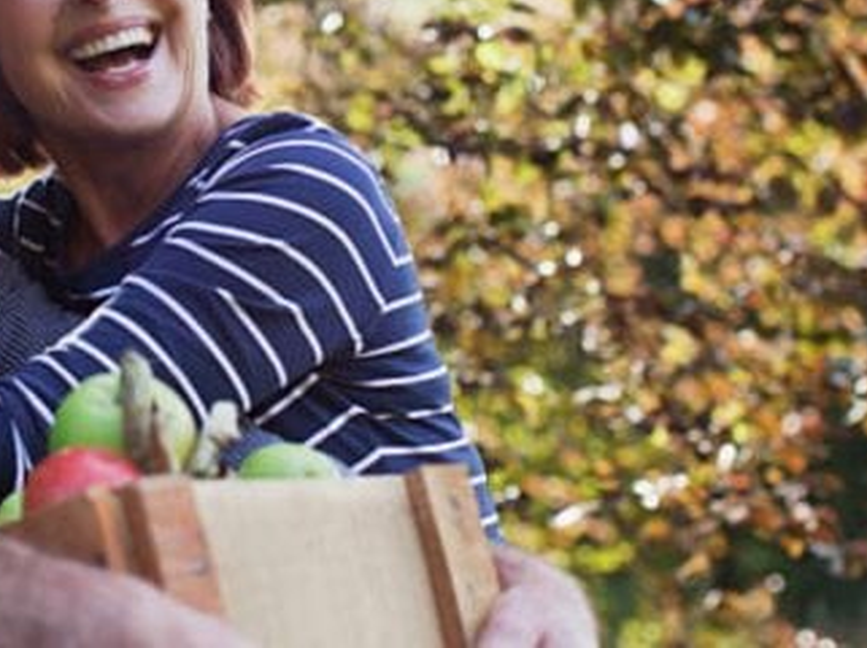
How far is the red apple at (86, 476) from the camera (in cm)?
201.2
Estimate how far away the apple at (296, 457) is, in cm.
223.0
